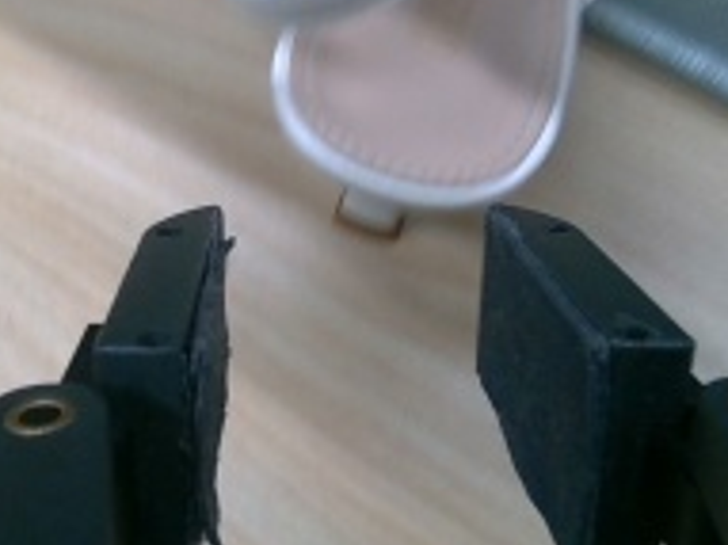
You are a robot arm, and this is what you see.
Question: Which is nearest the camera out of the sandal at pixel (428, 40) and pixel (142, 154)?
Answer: sandal at pixel (428, 40)

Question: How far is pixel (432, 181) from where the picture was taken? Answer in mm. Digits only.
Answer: 138

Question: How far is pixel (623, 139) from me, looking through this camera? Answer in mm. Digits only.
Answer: 211

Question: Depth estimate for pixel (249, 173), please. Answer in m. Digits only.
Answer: 0.209

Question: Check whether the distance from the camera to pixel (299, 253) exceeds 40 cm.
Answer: No

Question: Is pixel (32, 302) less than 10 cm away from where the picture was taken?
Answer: No

